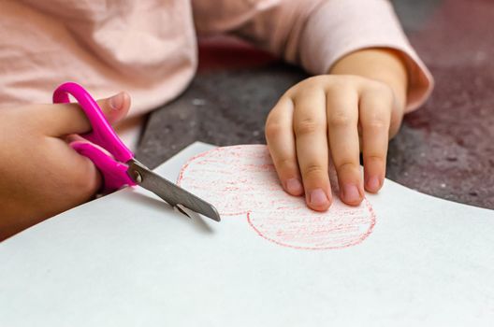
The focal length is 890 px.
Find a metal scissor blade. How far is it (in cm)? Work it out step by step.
Position in the image: (169, 191)
Endpoints: (127, 163), (219, 218)
Size in pixels = sqrt((219 - 127)^2 + (218 - 163)^2) = 107 px
True size ≈ 5.4 cm
Depth = focal length * true size / size in pixels = 890 * 5.4 / 107 = 44.9 cm
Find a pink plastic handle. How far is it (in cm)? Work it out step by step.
Position in the image: (94, 120)
Endpoints: (63, 84), (127, 161)
Size in pixels = sqrt((127 - 63)^2 + (161 - 84)^2) = 100 px
True size ≈ 5.4 cm
Depth = focal length * true size / size in pixels = 890 * 5.4 / 100 = 48.1 cm
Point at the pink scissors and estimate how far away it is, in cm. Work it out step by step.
Position in the image: (123, 157)
Endpoints: (53, 95), (218, 220)
Size in pixels = sqrt((218 - 53)^2 + (220 - 95)^2) = 207 px
True size ≈ 11.0 cm
Depth = focal length * true size / size in pixels = 890 * 11.0 / 207 = 47.3 cm
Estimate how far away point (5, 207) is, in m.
0.470
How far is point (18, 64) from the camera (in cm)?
53.7
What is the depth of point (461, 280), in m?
0.407
